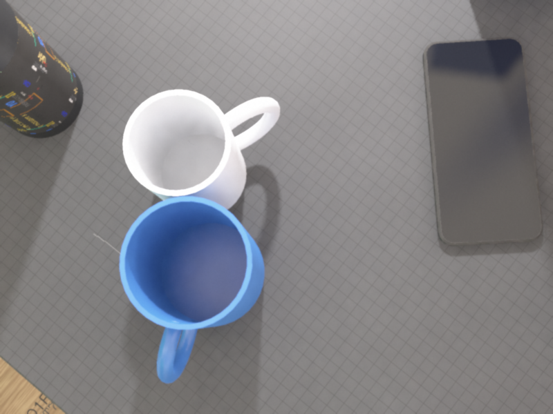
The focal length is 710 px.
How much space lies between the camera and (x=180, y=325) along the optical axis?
0.411 m

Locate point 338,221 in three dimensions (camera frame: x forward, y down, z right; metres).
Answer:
(0.522, 0.010, 0.045)

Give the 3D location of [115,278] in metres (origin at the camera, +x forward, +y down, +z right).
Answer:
(0.524, 0.052, -0.118)

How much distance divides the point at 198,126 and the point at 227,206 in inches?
2.40

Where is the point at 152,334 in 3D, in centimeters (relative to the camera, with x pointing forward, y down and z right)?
(51.6, 9.2, -9.0)

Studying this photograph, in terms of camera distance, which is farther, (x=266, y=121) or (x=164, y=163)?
(x=164, y=163)

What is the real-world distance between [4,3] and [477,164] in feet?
1.085

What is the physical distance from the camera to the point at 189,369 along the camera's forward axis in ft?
1.677

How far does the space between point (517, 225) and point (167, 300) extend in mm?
254

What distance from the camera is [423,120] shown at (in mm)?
530

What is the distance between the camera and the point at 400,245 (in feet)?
1.695

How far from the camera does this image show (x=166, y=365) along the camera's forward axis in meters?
0.425

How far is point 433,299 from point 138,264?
0.210m

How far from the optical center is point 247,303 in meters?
0.467

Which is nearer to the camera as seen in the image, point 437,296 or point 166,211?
point 166,211

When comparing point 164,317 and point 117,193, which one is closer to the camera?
point 164,317

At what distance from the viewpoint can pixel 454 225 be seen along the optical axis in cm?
50.9

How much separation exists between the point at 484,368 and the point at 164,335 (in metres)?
0.229

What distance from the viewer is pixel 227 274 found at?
1.692 ft

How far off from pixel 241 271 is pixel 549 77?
10.60 inches

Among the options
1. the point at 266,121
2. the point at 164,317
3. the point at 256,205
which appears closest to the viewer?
the point at 164,317

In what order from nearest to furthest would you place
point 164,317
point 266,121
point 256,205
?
point 164,317, point 266,121, point 256,205

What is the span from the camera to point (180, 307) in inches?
20.24
